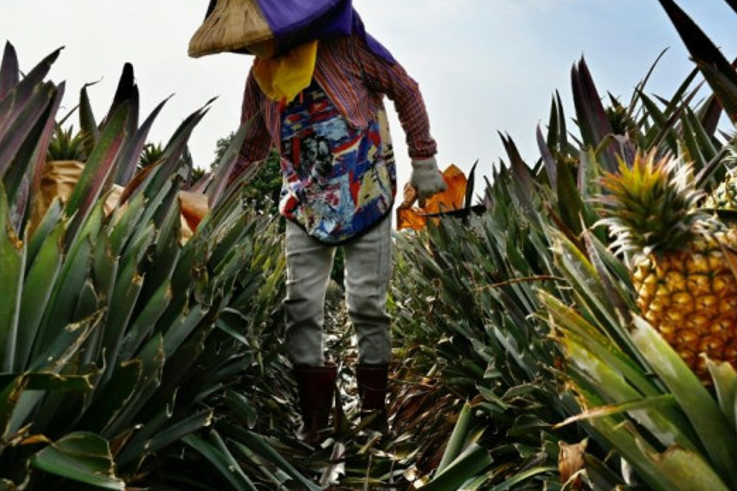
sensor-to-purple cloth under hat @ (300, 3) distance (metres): 3.88
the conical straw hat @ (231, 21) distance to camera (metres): 3.91
